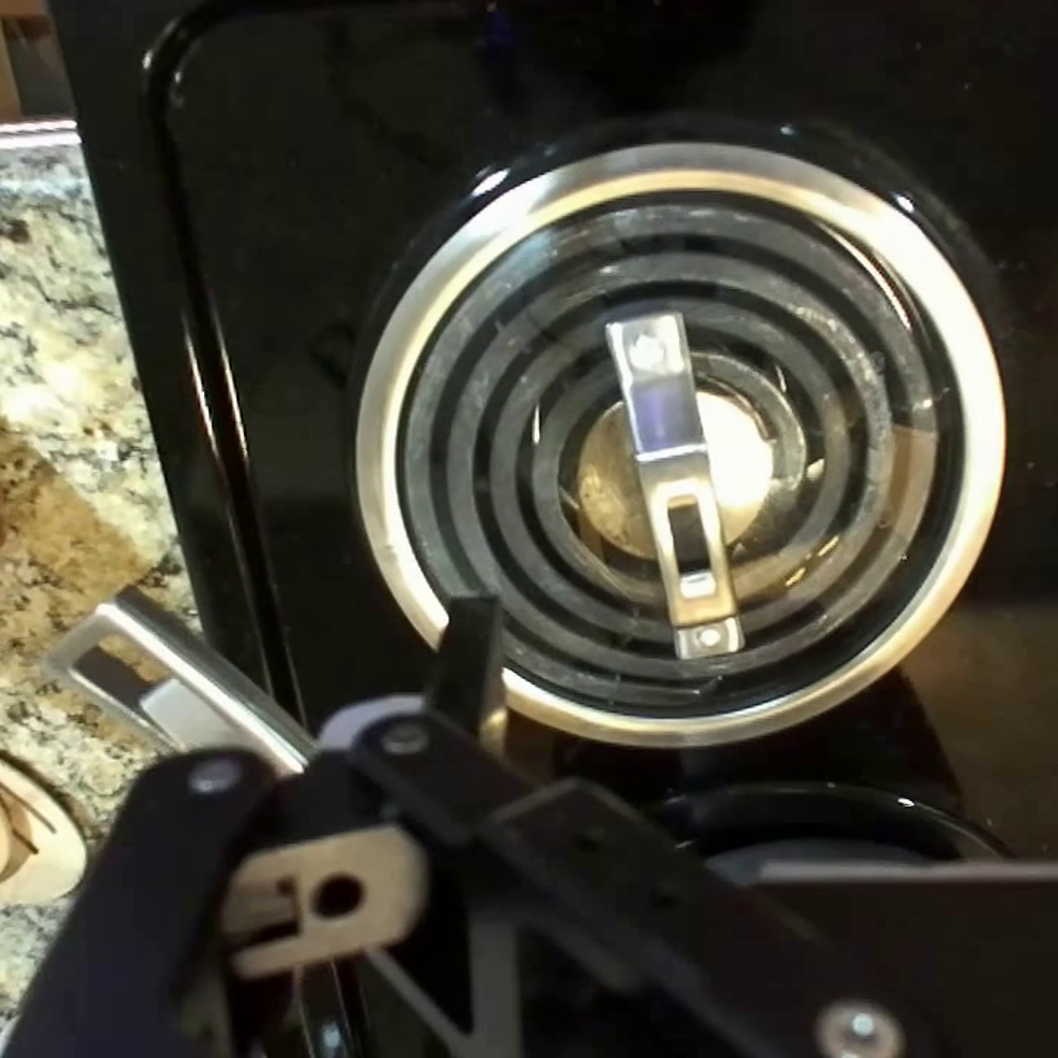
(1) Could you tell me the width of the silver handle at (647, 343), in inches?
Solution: about 0.7 inches
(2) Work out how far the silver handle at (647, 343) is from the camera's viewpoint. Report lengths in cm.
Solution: about 26.9 centimetres
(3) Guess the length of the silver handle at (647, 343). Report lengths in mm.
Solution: about 97 millimetres
